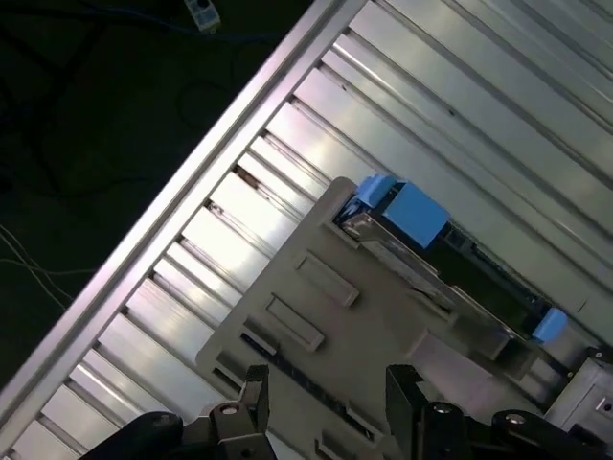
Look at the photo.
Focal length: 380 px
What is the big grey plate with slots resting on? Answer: The grey plate is resting on a ribbed, silvery metal surface.
How far does the camera sit from the fixture at (316, 317)? Use meters. Return JSON. Answer: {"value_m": 0.325}
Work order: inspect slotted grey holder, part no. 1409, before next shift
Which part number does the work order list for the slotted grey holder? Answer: The work order lists part number 1409.
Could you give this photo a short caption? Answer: A robot gripper hovers over a grey slotted holder carrying a part with blue pieces on a ribbed metal table.
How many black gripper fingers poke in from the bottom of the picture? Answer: Two black gripper fingers are visible at the bottom.
In this picture, how far from the camera is the spot at (450, 273)? Use meters. Return JSON. Answer: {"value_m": 0.181}
